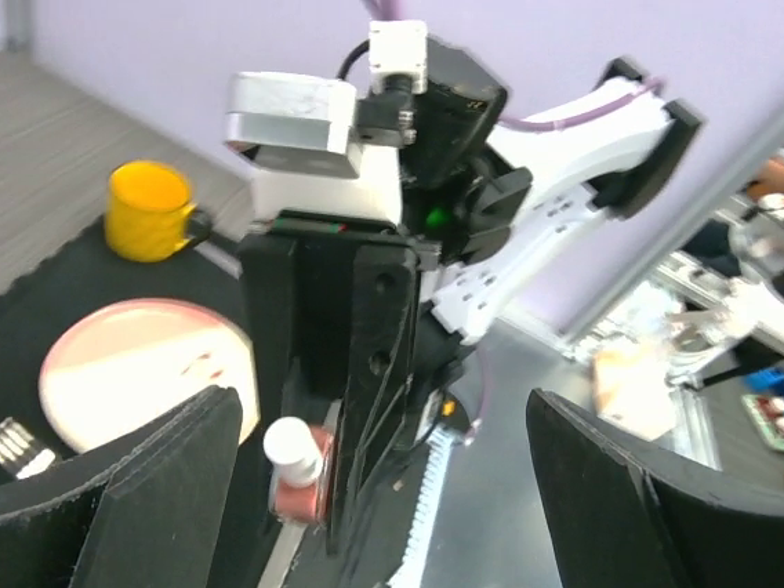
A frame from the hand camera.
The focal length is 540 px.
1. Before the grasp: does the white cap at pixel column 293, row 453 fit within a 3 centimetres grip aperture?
Yes
